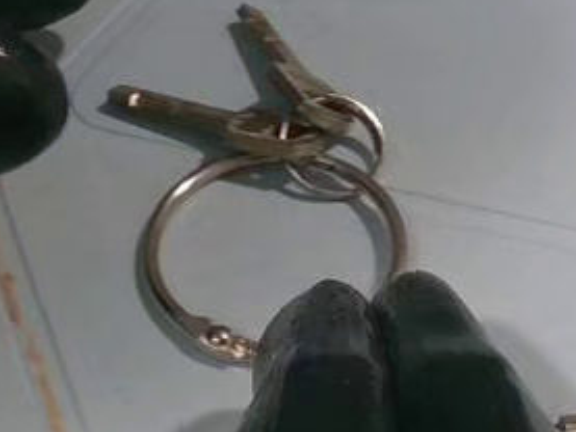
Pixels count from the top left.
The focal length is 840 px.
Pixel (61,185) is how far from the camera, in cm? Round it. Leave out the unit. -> 14
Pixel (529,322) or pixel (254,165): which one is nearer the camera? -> pixel (529,322)
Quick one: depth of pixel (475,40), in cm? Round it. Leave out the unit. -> 17
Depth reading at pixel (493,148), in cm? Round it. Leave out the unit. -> 15
